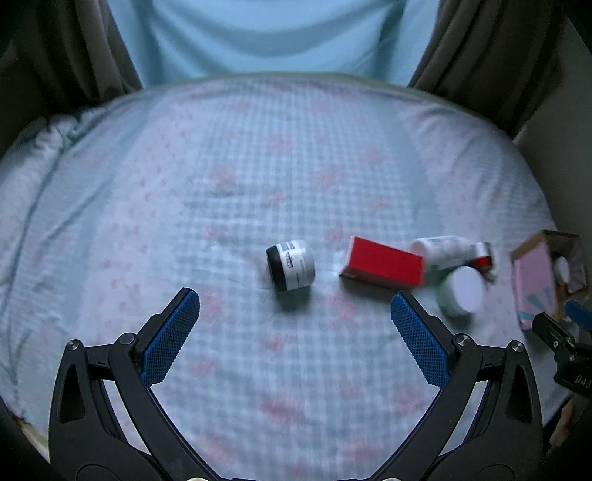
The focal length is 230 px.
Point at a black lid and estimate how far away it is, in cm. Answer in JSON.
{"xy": [277, 269], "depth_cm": 23.3}
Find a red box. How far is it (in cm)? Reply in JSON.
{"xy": [383, 266], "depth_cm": 24.5}
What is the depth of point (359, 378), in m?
0.21
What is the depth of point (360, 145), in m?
0.38
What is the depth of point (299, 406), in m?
0.20
